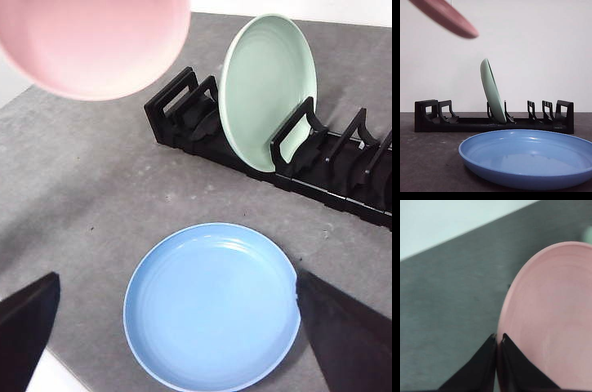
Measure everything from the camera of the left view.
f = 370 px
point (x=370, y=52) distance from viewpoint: 67.4 centimetres
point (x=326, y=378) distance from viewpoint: 10.6 centimetres
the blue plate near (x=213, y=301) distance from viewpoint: 42.6 centimetres
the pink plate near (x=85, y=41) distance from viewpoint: 36.9 centimetres
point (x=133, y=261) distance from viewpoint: 49.6 centimetres
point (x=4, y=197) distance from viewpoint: 64.0 centimetres
